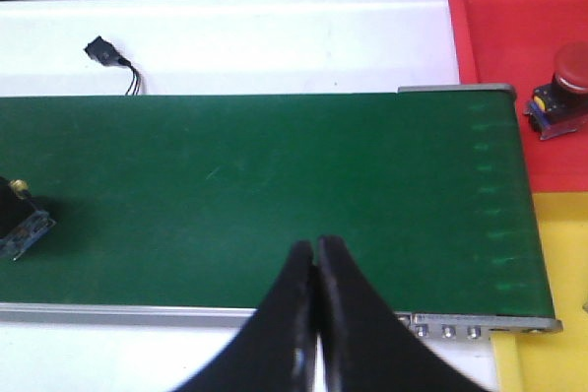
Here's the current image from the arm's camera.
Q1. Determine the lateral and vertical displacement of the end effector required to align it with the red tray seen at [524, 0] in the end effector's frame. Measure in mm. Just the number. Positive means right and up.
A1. 193, 39

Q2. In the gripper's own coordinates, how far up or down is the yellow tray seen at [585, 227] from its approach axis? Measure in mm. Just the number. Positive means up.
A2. -100

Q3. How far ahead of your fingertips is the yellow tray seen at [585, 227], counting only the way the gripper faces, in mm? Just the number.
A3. 194

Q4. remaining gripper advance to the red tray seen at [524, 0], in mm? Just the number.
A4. 359

